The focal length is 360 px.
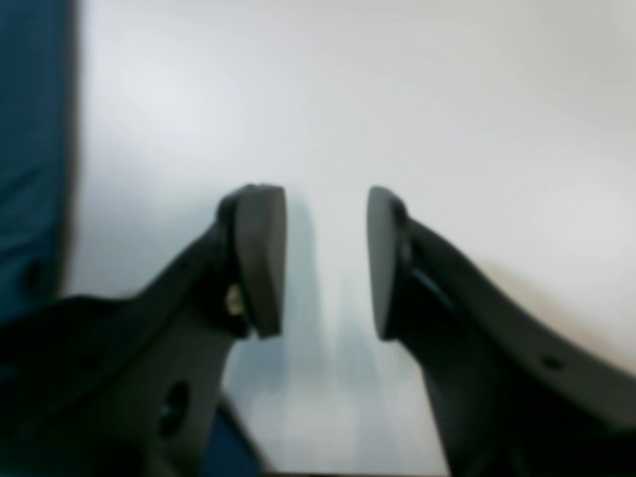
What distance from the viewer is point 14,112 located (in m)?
0.180

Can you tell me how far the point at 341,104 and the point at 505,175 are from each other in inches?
2.88

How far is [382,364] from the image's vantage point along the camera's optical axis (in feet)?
0.523

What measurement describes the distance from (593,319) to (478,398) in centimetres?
11.2

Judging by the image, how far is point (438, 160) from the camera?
149 mm

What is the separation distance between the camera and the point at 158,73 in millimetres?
170

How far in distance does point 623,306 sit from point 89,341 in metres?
0.176

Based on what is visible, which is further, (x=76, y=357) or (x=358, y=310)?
(x=358, y=310)

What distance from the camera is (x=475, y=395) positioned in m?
0.065

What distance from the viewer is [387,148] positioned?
0.153m

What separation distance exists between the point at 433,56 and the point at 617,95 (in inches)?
2.74

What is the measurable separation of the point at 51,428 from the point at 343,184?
13.0 cm

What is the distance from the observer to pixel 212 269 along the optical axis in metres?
0.084

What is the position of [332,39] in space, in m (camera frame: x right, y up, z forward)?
(0.006, 0.084, 0.153)

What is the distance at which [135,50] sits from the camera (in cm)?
17.2

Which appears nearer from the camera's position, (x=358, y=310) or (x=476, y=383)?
(x=476, y=383)

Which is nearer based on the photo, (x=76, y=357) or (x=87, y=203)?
(x=76, y=357)

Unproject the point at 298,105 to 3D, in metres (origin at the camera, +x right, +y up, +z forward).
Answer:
(-0.008, 0.058, 0.159)

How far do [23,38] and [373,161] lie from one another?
0.181 m

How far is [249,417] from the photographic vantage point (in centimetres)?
17.2

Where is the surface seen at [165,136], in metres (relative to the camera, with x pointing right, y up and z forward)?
(-0.072, 0.048, 0.172)
